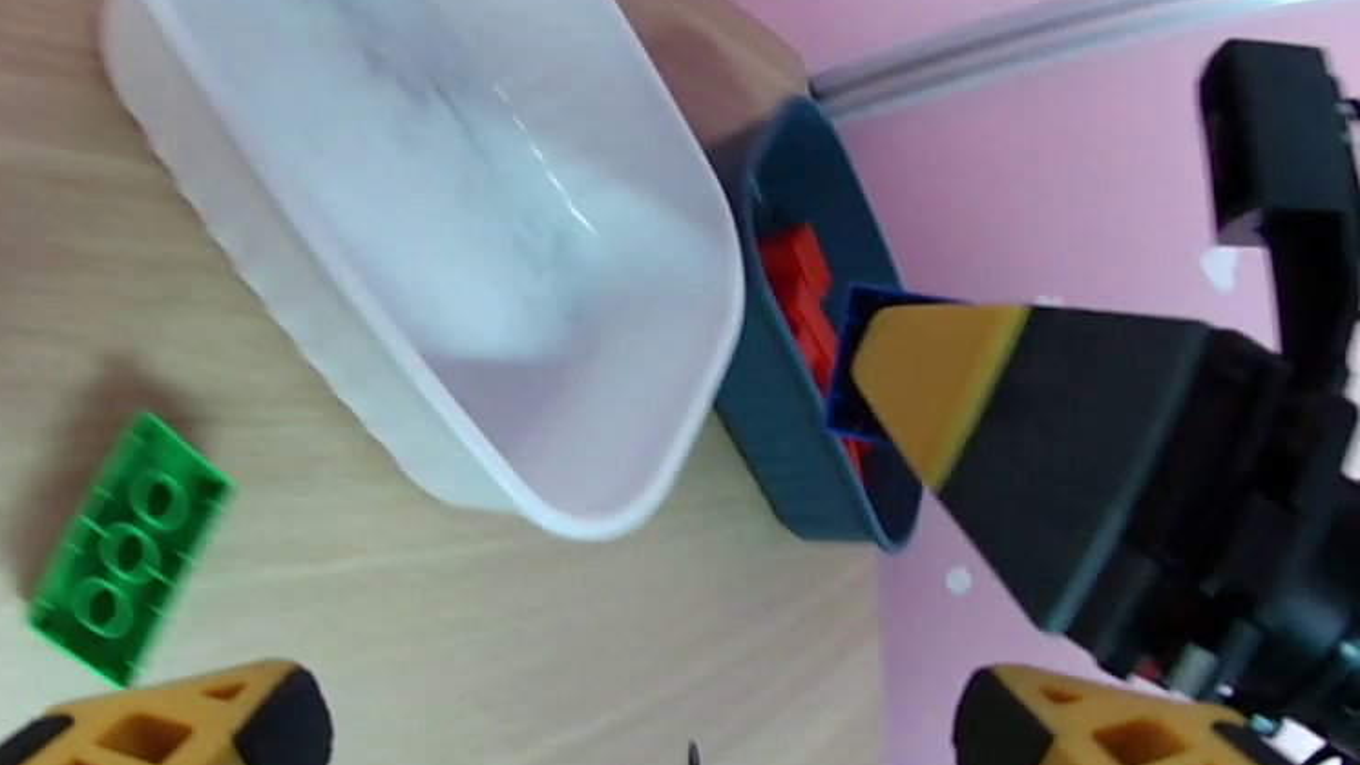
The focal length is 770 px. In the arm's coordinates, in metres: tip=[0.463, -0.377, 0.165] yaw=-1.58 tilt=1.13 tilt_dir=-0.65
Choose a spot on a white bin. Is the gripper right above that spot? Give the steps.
White bin: at (373, 57)
Going straight down, the gripper lands at: (217, 623)
Offset right in the picture: about 0.022 m
Offset up in the picture: about 0.193 m
Picture right, in the arm's axes = (cos(yaw), sin(yaw)) = (cos(-1.58), sin(-1.58)) = (-0.009, -1.000)
Picture up, in the arm's axes = (-sin(yaw), cos(yaw)) = (1.000, -0.009)
Move = offset right * picture right + offset up * picture up = 0.022 * (-0.009, -1.000) + 0.193 * (1.000, -0.009) = (0.193, -0.024) m
Goal = tip + move = (0.463, -0.377) + (0.193, -0.024) = (0.656, -0.401) m
Distance to move = sqrt(0.193^2 + (-0.024)^2) = 0.194 m
Lined up (within 0.02 m)? 0.194 >= 0.02, so no
